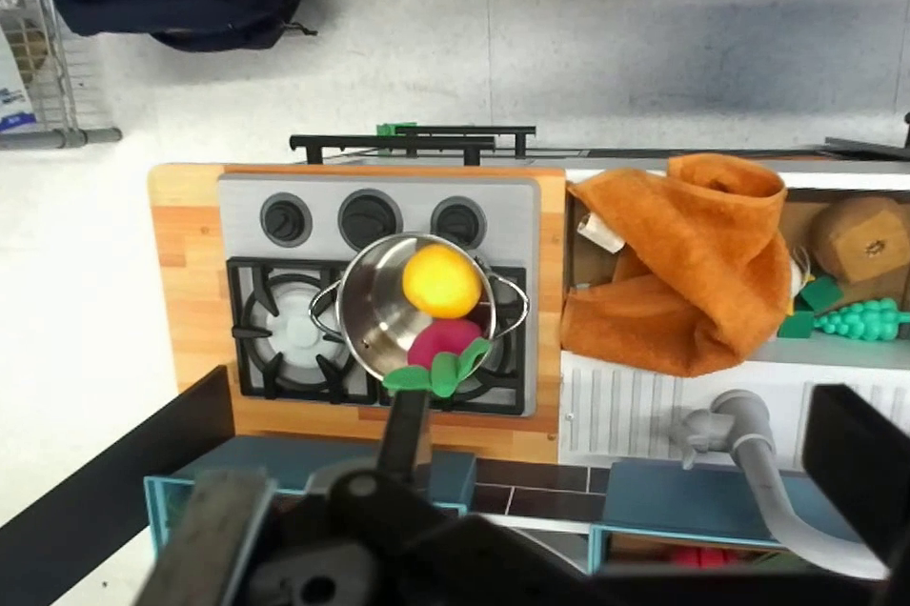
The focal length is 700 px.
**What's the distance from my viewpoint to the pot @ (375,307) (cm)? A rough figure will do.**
about 59 centimetres

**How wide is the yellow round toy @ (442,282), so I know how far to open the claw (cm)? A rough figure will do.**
about 6 centimetres

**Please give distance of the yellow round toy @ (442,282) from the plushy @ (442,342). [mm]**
about 49 millimetres

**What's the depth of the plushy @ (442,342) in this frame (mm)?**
about 549 millimetres

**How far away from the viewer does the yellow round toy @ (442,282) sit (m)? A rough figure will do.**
about 0.53 metres

